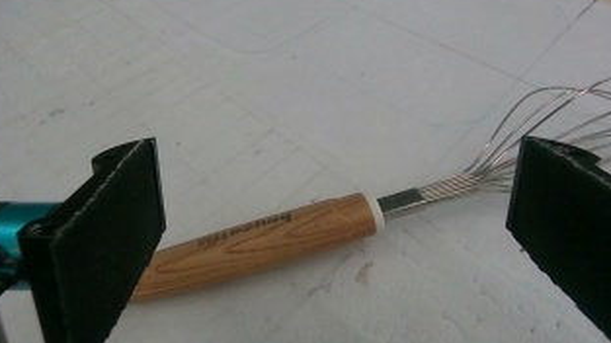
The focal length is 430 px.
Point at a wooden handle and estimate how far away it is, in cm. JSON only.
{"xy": [278, 238], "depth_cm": 16.4}
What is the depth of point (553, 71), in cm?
25.7
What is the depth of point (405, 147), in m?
0.220
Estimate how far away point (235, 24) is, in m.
0.310
